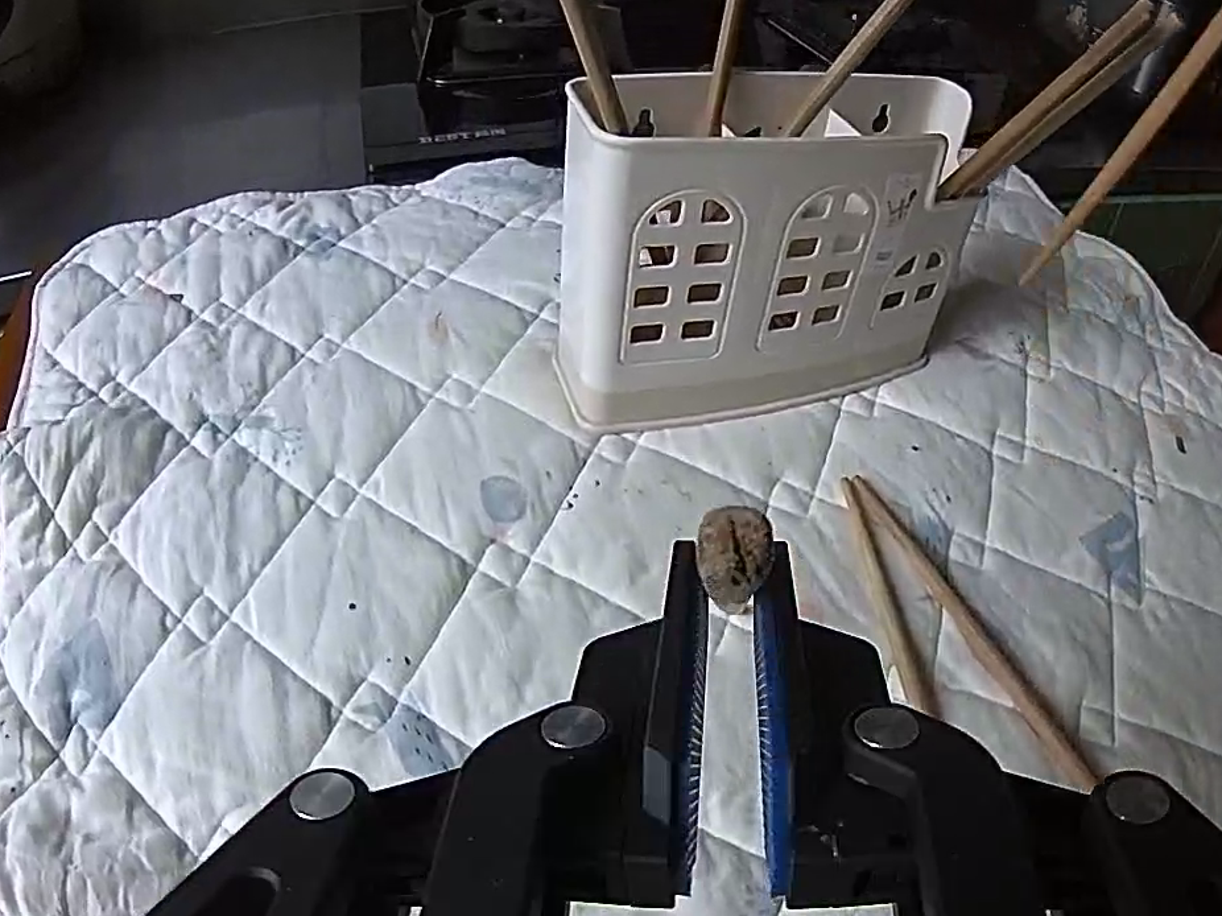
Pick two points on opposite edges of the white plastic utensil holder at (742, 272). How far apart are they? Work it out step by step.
Real size: about 15.6 cm
Edge pixels: (768, 73), (768, 409)
Size in pixels = 409 - 73 = 336 px
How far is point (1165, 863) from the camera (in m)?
0.055
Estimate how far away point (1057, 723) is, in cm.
27.5
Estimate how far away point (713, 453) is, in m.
0.364
